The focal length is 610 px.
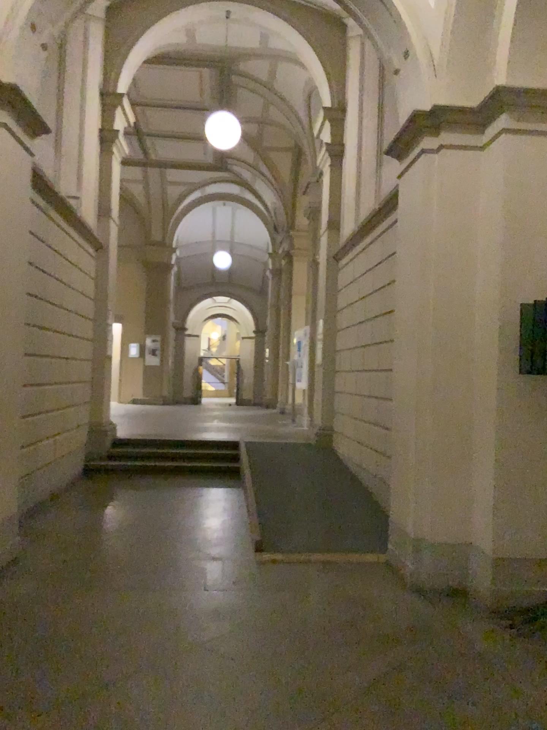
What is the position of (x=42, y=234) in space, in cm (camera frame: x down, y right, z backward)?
(-96, -179, -475)

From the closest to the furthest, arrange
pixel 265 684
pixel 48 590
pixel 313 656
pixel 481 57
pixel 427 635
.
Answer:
pixel 265 684, pixel 313 656, pixel 427 635, pixel 48 590, pixel 481 57

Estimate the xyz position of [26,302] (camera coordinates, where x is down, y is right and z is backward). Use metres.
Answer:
(-0.39, -1.77, -4.36)

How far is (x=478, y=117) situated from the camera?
12.4ft

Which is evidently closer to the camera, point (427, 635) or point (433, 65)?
point (427, 635)

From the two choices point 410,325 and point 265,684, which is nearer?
point 265,684

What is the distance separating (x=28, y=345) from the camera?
14.8ft

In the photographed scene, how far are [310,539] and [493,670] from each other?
207 cm

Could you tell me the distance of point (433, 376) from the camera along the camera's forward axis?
13.0 ft

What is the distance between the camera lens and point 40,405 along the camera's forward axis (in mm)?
4906

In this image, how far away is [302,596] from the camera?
367 cm

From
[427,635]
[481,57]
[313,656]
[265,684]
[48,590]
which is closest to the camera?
[265,684]

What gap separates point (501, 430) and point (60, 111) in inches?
159

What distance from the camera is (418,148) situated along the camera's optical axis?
13.6 feet

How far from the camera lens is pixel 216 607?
3447 millimetres

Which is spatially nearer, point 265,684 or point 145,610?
point 265,684

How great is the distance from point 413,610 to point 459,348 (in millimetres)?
1586

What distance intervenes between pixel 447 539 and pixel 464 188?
7.28 feet

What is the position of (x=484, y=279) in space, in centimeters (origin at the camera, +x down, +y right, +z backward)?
(-47, 127, -365)

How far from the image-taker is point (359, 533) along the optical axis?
495 cm

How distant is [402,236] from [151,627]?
2.93 meters

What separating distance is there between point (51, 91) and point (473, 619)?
460 centimetres

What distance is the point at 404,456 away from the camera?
4078 mm
